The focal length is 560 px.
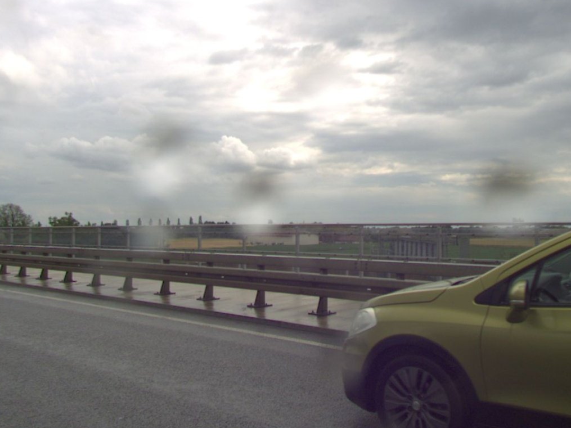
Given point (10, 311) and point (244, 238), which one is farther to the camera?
point (244, 238)

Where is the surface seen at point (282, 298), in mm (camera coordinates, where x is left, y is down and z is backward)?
(77, 1473, -10038)

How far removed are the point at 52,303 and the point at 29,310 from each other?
858mm

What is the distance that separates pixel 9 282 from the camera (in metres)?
14.4

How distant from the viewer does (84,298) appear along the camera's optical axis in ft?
36.5

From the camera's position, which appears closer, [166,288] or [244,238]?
[166,288]

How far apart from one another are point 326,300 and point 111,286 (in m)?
6.26

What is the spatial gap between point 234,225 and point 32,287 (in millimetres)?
4863

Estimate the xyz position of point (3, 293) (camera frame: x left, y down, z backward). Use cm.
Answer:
(610, 169, -1231)

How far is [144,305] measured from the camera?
9933 millimetres

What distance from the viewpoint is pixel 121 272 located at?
11402 mm

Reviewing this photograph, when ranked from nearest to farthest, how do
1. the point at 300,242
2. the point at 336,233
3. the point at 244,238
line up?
the point at 336,233
the point at 300,242
the point at 244,238

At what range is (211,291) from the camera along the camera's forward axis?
1134 centimetres

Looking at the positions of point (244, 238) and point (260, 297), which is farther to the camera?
point (244, 238)

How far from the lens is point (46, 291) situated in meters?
12.4

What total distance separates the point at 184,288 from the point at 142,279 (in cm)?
129

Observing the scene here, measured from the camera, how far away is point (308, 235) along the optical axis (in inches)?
495

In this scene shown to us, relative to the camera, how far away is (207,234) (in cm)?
1511

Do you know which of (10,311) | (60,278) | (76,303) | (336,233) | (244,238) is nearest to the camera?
(10,311)

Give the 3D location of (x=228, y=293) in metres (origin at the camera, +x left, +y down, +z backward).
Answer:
(1.12, 1.51, -10.94)

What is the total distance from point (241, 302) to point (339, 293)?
2542 mm

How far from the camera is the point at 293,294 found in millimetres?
8296

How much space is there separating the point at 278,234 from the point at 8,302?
19.0 ft
